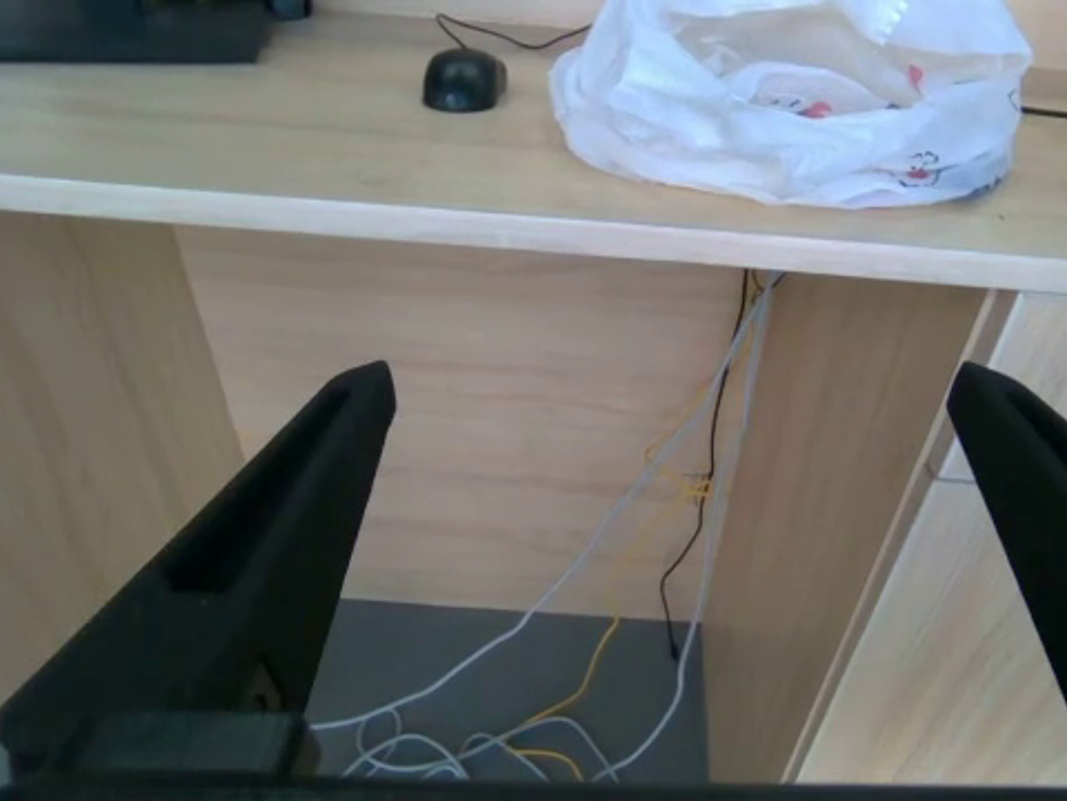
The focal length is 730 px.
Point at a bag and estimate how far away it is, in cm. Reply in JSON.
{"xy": [790, 90], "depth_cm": 57.3}
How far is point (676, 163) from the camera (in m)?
0.374
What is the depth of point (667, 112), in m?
0.343
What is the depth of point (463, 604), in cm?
134.9
